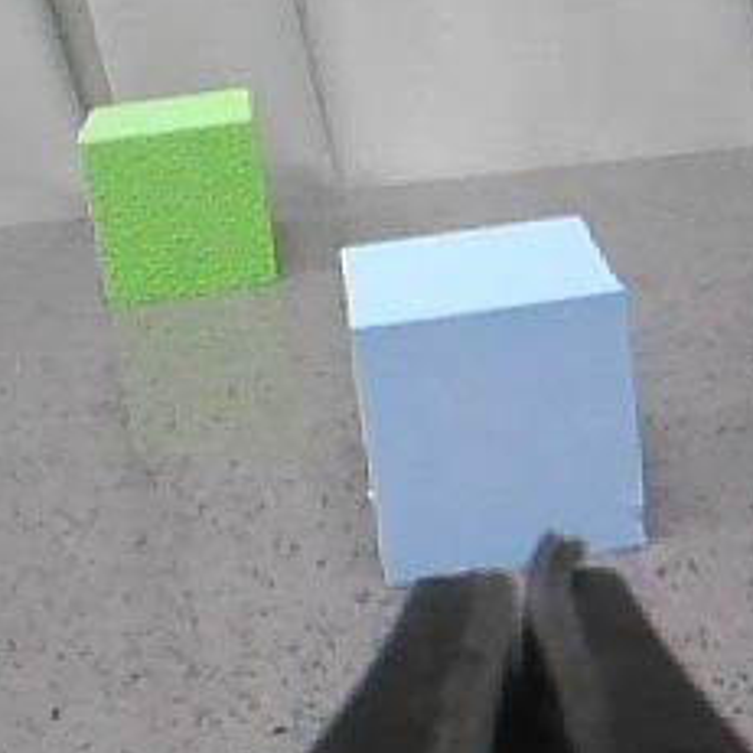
(1) Does the green cube at column 180, row 216 fail to be farther from the camera than the smoother blue block at column 493, row 363? Return JSON.
Solution: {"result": "no"}
(2) If the items were numbered upward starting from the bottom of the picture, which of the smoother blue block at column 493, row 363 or the green cube at column 180, row 216 gets the smaller number? Return JSON.
Solution: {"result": "the smoother blue block"}
(3) Which way, left or right, is the correct direction to pan the camera to centre the smoother blue block at column 493, row 363? Return JSON.
Solution: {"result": "right"}
(4) If the green cube at column 180, row 216 is to end up where the smoother blue block at column 493, row 363 is now, must it go left or right in the camera view? Return JSON.
Solution: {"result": "right"}
(5) When the green cube at column 180, row 216 is dragged toward the photo's centre, which side of it leads, left or right? Return JSON.
Solution: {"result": "right"}
